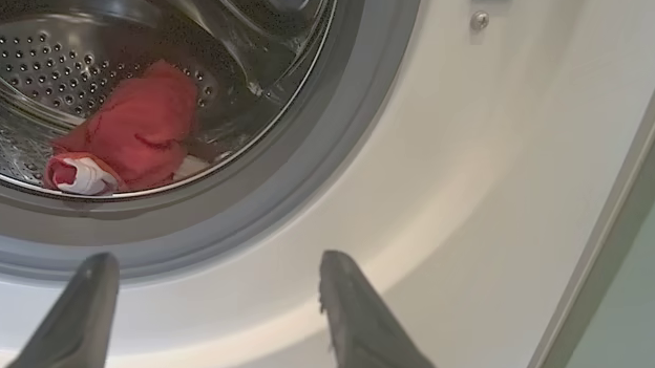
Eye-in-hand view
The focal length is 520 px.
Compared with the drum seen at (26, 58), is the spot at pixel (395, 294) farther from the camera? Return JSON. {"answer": false}
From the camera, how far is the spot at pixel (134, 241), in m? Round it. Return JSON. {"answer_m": 0.30}
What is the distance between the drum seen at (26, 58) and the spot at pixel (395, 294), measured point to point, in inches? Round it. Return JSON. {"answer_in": 17}
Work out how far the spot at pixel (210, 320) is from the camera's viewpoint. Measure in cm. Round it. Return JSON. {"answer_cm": 34}
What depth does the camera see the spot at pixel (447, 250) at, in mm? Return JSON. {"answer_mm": 331}
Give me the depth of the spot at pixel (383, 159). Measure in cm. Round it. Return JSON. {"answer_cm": 31}
